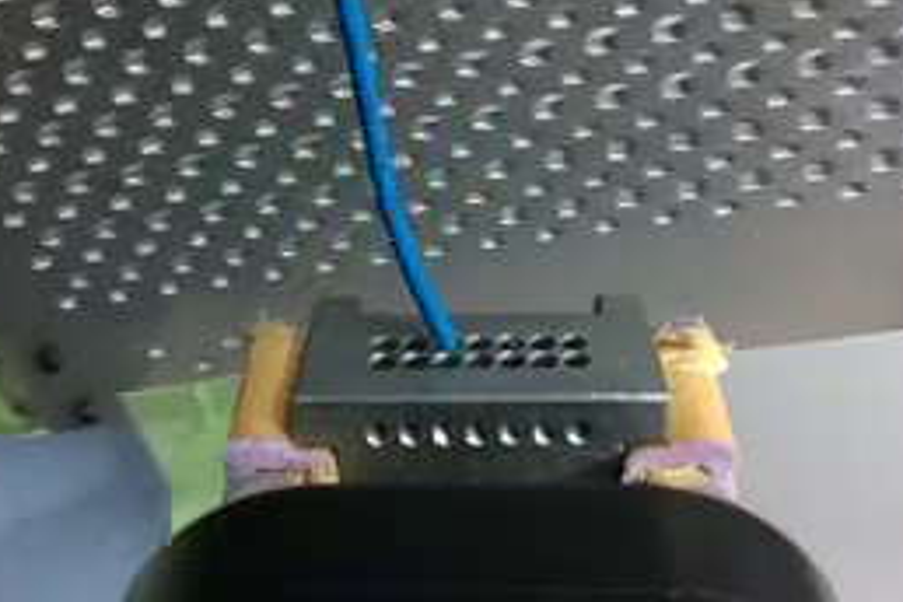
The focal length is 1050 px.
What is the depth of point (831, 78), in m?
0.32
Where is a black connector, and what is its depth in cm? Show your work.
Pixel: (477, 400)
Edge pixels: (295, 388), (659, 388)
Size in pixels = 659 - 295 = 364 px
Real size ~ 3.4 cm
Depth = focal length * real size / size in pixels = 1050 * 3.4 / 364 = 9.8 cm
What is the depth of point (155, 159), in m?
0.35
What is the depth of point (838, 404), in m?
0.41
